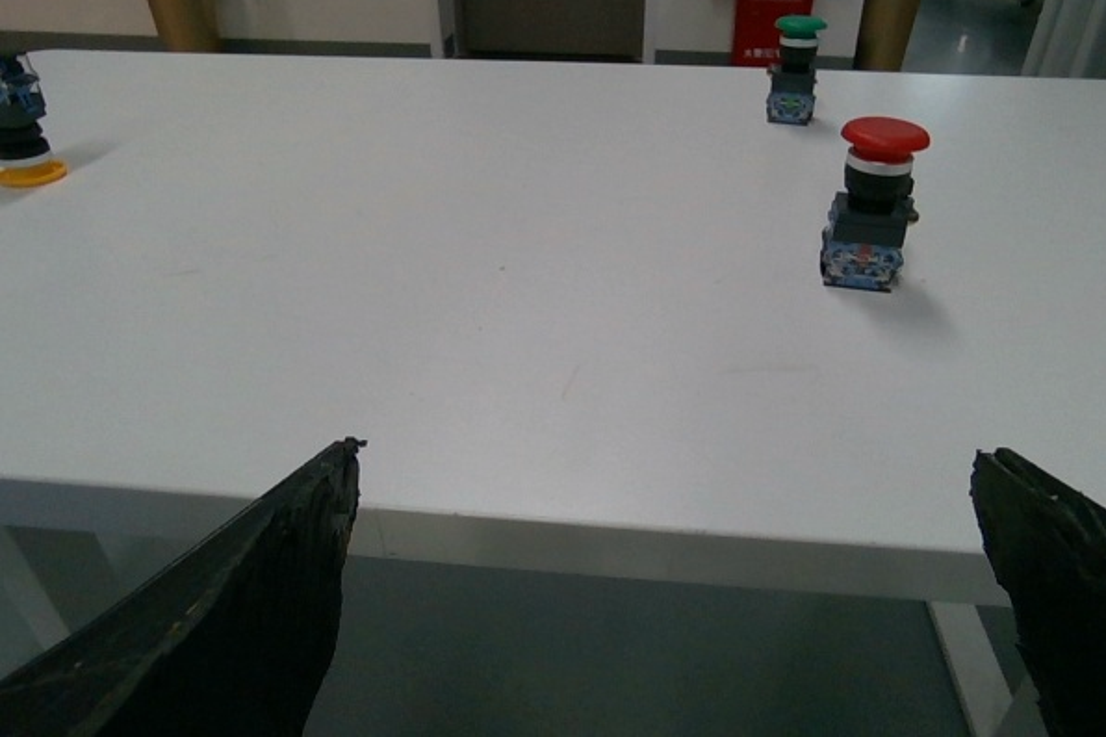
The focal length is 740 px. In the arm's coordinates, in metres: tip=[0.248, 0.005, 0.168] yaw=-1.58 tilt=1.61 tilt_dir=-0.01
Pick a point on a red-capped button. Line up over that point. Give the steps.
Red-capped button: at (873, 205)
Spot straight below the gripper: below the picture
Gap right in the picture ~ 0.114 m
Gap up in the picture ~ 0.236 m
Picture right, in the arm's axes = (cos(yaw), sin(yaw)) = (cos(-1.58), sin(-1.58)) = (-0.009, -1.000)
Picture up, in the arm's axes = (-sin(yaw), cos(yaw)) = (1.000, -0.009)
Move = gap right * picture right + gap up * picture up = 0.114 * (-0.009, -1.000) + 0.236 * (1.000, -0.009) = (0.235, -0.116) m
New position = tip + move = (0.248, 0.005) + (0.235, -0.116) = (0.483, -0.111) m
Length of the move = sqrt(0.235**2 + (-0.116)**2) = 0.262 m
Lined up already (within 0.02 m)? 0.262 >= 0.02, so no
